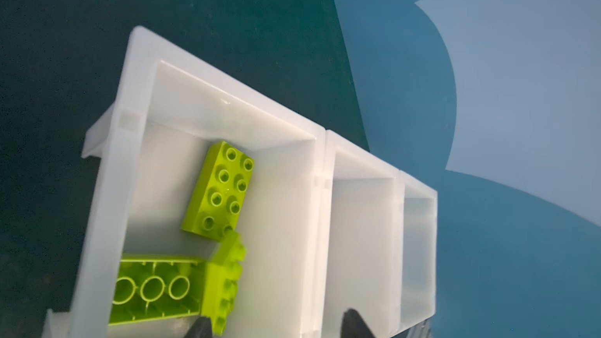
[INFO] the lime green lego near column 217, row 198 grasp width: 3.5 cm
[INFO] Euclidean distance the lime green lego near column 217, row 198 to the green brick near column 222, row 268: 4.3 cm
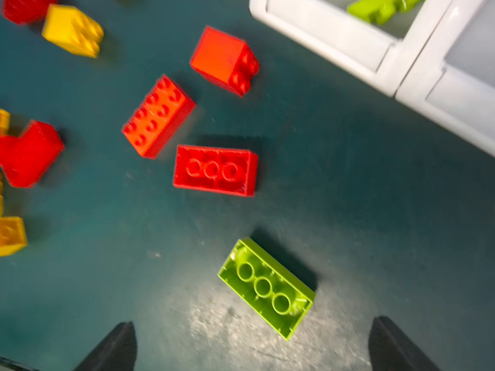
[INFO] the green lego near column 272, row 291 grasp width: 3.6 cm
